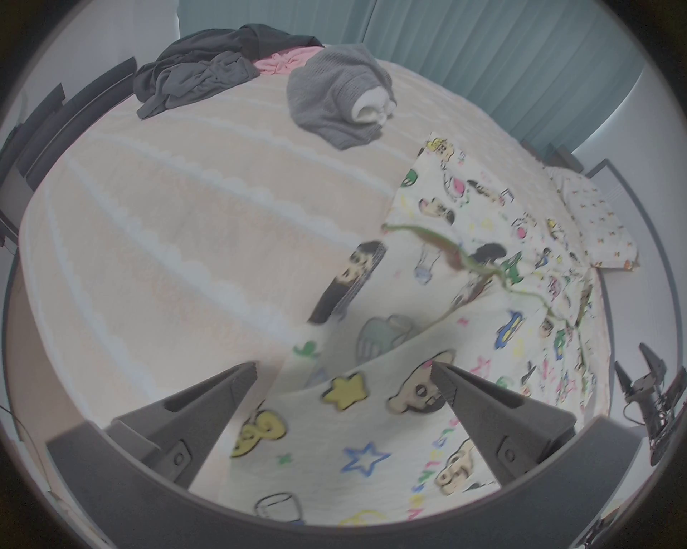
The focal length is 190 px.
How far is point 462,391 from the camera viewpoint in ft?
0.197

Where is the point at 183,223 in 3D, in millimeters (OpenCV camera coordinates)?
(-120, -39, 112)

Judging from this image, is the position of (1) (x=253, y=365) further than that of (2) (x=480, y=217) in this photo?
No

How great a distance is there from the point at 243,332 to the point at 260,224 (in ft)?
0.246

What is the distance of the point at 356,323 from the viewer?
0.113m

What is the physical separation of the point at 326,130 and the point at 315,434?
26.6cm

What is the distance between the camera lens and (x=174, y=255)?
4.00 inches

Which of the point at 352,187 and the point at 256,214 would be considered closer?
the point at 256,214

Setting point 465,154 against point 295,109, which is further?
point 465,154

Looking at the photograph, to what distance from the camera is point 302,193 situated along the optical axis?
146 millimetres

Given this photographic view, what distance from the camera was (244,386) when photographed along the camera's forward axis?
7.7 centimetres

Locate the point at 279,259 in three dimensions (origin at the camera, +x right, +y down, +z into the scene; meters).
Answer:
(-0.041, -0.010, 0.120)

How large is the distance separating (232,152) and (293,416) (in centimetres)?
22.4

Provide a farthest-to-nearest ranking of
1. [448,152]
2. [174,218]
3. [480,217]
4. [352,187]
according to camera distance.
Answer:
1. [448,152]
2. [480,217]
3. [352,187]
4. [174,218]

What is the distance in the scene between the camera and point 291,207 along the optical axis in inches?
5.43

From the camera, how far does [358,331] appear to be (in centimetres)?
11.2

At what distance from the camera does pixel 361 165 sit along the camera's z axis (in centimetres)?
17.7

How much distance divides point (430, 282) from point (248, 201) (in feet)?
0.513

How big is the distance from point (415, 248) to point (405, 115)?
0.310 meters

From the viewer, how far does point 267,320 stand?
103mm

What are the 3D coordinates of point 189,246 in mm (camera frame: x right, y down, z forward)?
(-107, -20, 107)

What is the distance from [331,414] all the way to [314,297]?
69 mm

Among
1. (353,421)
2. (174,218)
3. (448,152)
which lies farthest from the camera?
(448,152)
